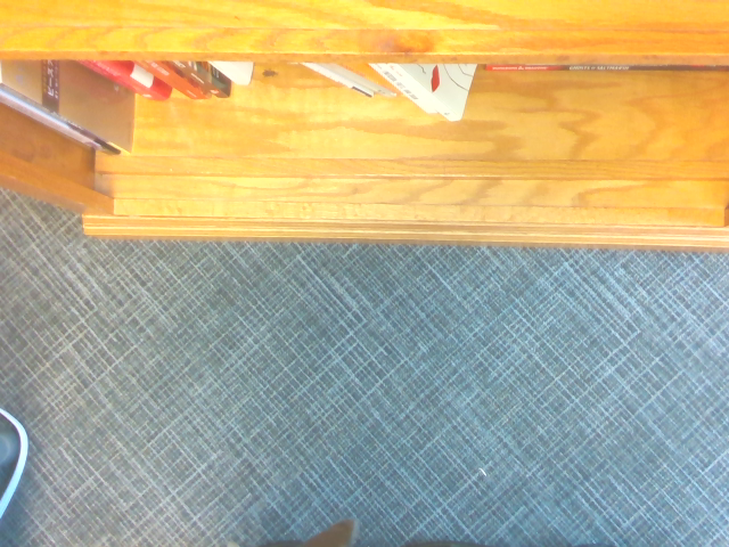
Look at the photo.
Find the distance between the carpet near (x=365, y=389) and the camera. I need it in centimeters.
108.1 cm.
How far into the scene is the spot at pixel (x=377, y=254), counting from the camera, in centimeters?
108.6 cm.
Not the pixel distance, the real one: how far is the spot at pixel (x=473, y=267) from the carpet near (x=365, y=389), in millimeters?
255 mm.
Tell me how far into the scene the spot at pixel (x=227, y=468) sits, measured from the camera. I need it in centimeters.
108.4 cm.
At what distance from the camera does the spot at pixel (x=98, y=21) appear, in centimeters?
47.8 cm.
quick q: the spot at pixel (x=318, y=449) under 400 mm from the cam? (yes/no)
No.
